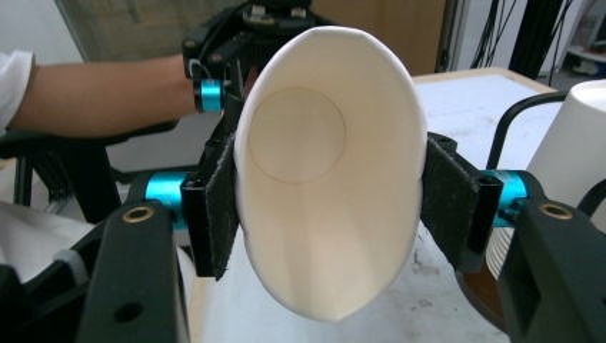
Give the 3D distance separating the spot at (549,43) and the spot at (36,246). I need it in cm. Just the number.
160.3
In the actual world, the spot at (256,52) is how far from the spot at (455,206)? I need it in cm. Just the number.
17.0
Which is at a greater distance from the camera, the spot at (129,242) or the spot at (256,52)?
spot at (256,52)
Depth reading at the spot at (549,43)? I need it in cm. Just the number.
119.1
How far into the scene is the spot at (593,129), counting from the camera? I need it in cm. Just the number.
14.7
